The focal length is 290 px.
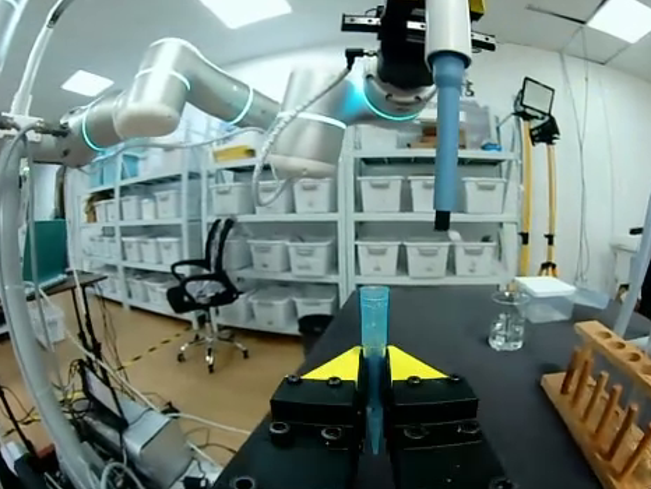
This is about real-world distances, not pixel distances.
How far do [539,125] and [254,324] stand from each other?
2617 mm

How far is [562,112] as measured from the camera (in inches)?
71.14

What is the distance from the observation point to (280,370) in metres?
1.744

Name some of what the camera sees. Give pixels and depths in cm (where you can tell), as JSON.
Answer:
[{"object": "bluish tube", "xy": [373, 329], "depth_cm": 11.1}, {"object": "glass beaker", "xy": [507, 319]}]

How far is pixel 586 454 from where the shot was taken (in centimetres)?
12.9

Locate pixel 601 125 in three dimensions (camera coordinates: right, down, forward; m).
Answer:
(2.532, -1.165, 1.680)

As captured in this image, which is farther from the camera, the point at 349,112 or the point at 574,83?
the point at 574,83

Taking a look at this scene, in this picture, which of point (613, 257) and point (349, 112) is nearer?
point (349, 112)

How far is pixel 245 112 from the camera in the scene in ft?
1.941

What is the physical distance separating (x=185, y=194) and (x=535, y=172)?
2930 mm

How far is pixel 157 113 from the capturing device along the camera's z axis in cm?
41.1

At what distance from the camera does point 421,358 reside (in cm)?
39.9

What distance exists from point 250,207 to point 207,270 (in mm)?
574

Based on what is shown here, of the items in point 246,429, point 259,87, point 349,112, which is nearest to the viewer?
point 349,112

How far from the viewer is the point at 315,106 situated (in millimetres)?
360

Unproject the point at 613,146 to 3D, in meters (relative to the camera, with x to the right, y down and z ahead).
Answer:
(2.674, -0.968, 1.657)

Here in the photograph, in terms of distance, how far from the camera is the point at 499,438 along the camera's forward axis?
20.2 cm

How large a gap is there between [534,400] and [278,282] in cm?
232.6
